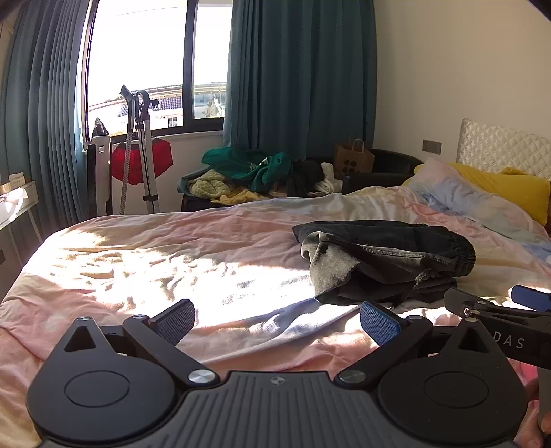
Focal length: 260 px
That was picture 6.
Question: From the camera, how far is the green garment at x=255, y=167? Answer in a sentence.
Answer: The camera is 157 cm from the green garment at x=255, y=167.

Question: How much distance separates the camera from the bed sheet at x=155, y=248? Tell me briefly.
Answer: Depth: 57 cm.

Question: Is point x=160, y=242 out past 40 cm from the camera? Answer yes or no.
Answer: yes

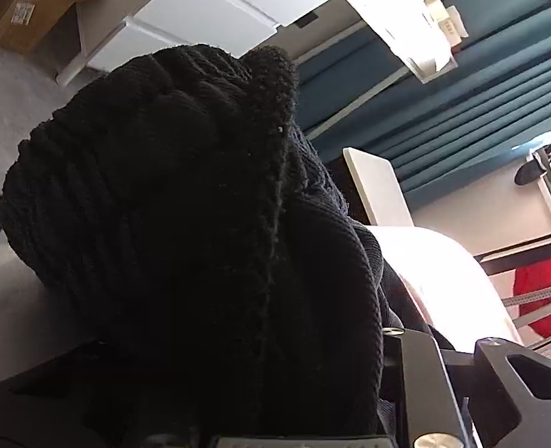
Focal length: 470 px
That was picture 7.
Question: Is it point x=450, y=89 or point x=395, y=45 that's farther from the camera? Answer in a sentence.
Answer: Point x=450, y=89 is further away.

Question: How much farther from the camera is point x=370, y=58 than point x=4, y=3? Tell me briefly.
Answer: Around 102 cm, I think.

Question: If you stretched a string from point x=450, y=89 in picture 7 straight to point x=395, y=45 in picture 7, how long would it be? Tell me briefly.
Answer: Around 50 cm, point to point.

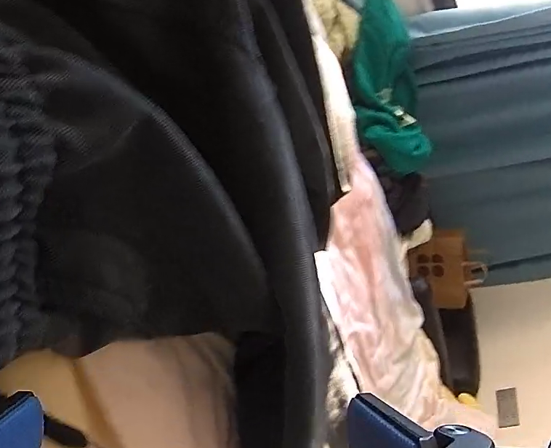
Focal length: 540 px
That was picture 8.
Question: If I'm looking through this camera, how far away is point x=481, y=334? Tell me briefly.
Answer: 228 cm or so.

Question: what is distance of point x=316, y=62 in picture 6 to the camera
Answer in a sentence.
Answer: Point x=316, y=62 in picture 6 sits about 166 cm away.

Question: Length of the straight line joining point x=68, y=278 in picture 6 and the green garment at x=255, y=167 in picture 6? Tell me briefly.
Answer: About 131 cm apart.

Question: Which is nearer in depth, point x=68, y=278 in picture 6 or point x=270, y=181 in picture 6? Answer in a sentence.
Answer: It looks like point x=68, y=278 in picture 6 is nearer.

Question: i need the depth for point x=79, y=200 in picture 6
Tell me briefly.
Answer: Estimated at 141 cm.

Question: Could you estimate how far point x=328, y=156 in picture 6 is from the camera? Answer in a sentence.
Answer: It's 201 cm away.

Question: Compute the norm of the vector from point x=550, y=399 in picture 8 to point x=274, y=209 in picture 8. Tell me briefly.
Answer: 207 cm

